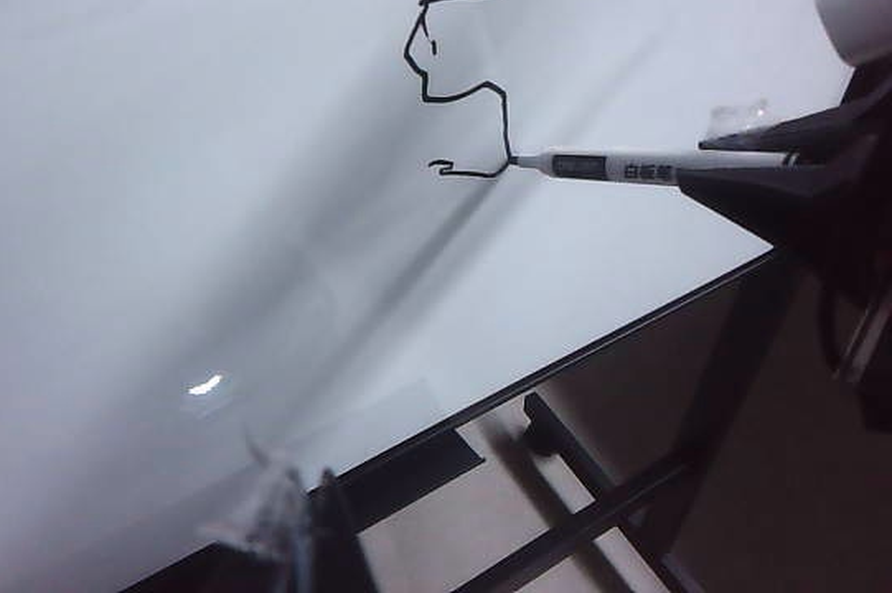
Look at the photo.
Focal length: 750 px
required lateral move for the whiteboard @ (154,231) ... left
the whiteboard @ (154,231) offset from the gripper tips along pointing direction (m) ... 0.183
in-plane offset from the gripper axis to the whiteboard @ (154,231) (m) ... left 0.079, down 0.072
